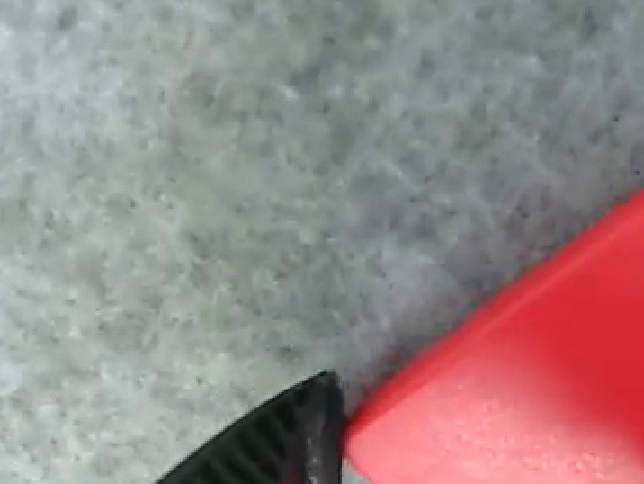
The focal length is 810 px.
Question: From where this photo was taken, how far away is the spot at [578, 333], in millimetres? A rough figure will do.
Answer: Approximately 101 millimetres.

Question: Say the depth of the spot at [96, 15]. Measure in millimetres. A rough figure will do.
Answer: Close to 114 millimetres.

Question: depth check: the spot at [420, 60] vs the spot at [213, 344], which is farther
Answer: The spot at [213, 344] is the more distant one.

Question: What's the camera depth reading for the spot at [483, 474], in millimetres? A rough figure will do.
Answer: Roughly 110 millimetres.

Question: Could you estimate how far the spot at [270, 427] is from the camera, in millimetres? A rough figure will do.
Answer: It's 109 millimetres away.

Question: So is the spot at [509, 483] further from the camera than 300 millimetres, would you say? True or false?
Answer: False

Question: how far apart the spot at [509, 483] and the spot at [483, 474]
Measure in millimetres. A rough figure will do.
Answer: ~4 millimetres

